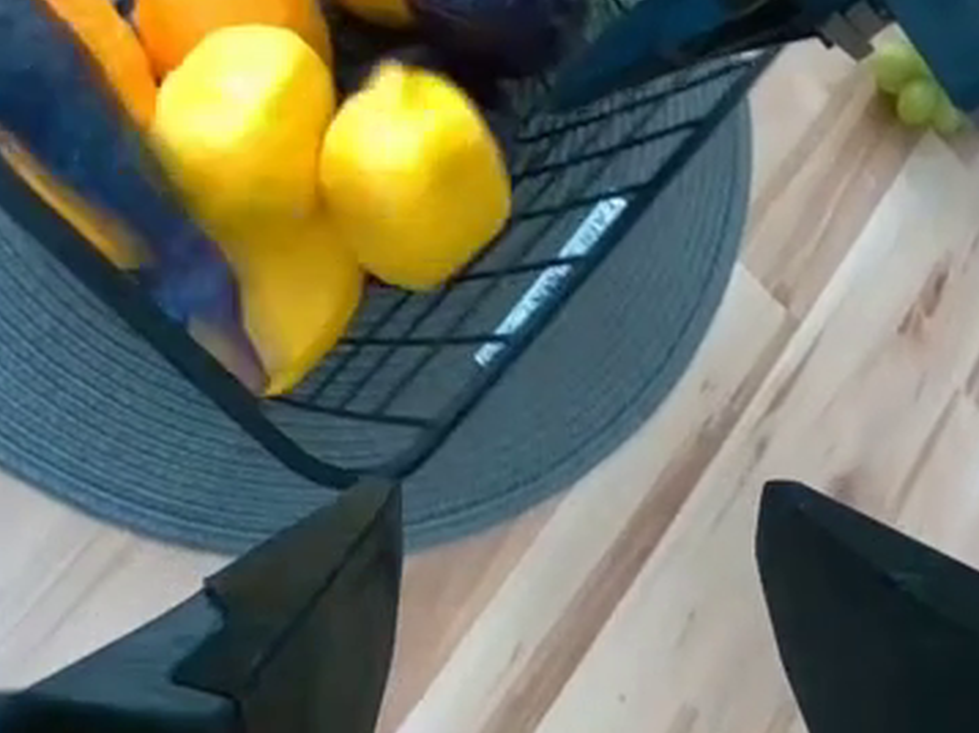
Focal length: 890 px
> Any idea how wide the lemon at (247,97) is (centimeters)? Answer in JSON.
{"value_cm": 4.3}
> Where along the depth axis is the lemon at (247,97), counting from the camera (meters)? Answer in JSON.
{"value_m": 0.238}
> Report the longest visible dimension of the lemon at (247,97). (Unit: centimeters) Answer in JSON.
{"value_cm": 6.2}
